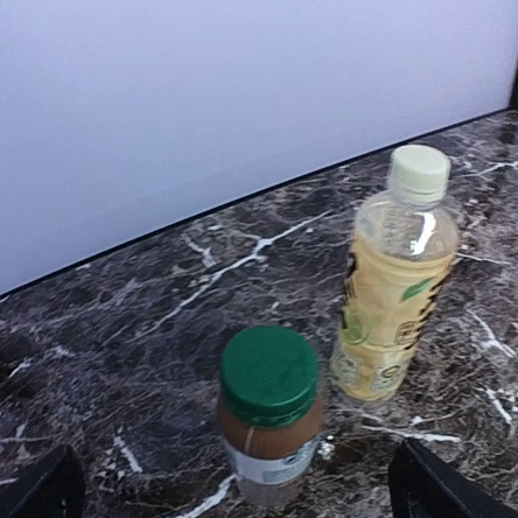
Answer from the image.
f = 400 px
Looking at the gripper, is the label at [267, 473] off to its left or its right? Answer in JSON.
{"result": "right"}

For the fingers to point straight at the bottle at [405, 236], how much horizontal and vertical travel is needed? (Unit: centimeters) Answer in JSON. Positive means right and down.
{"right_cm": 8.7, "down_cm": -1.9}

Is the dark green cap at [270, 365] rightward of where the gripper currently is? Answer in JSON.
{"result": true}

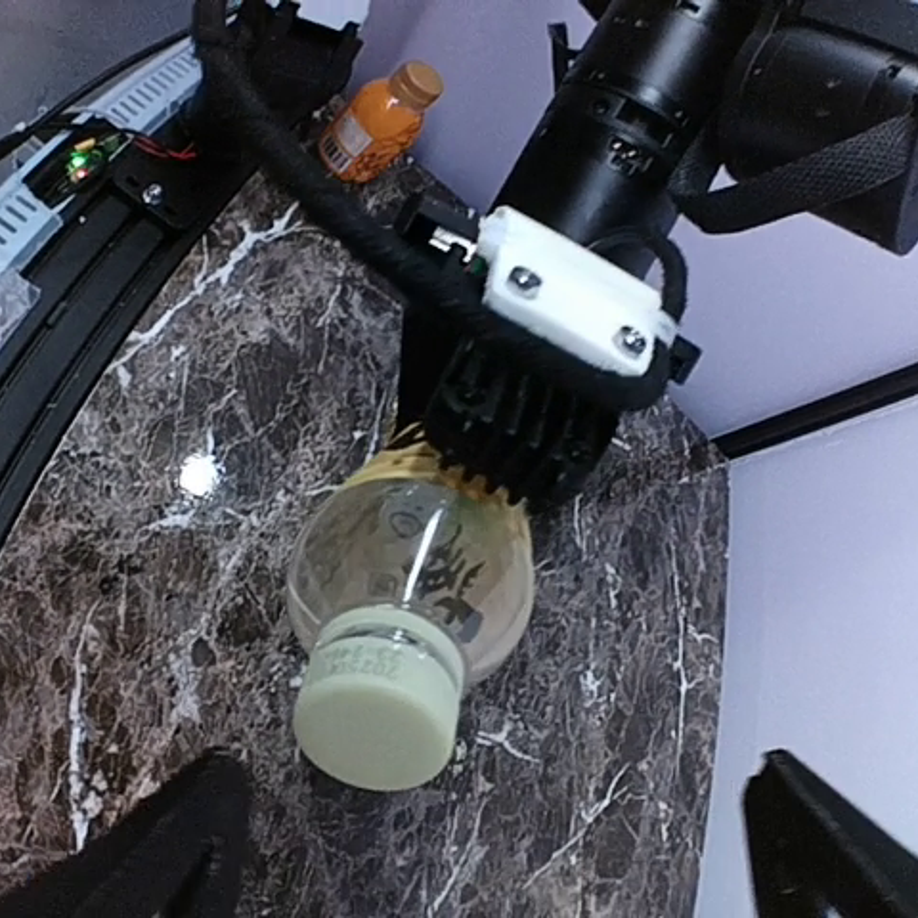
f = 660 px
Looking at the gripper, is the bottle at [412, 568] off to its left or its right? Answer in JSON.
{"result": "left"}

For the fingers to point straight at the pale cream cap at [377, 706], how much horizontal and vertical travel is needed? (Unit: centimeters) Answer in JSON. Positive means right and down.
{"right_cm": -2.0, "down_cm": -0.6}

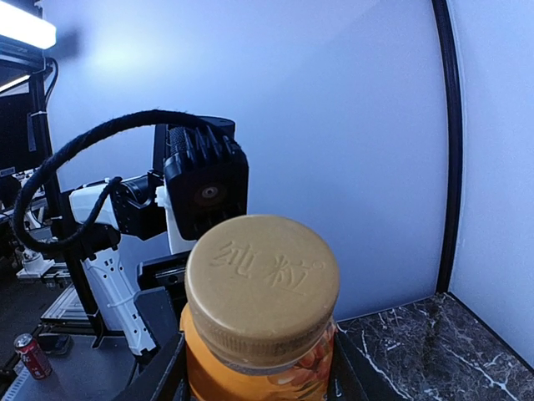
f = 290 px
For the fingers to point straight at the pale cream cap at [262, 276], how much horizontal and vertical travel is needed? (Unit: centimeters) Answer in JSON. Count right and down as positive.
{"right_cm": 0.0, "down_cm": -4.3}

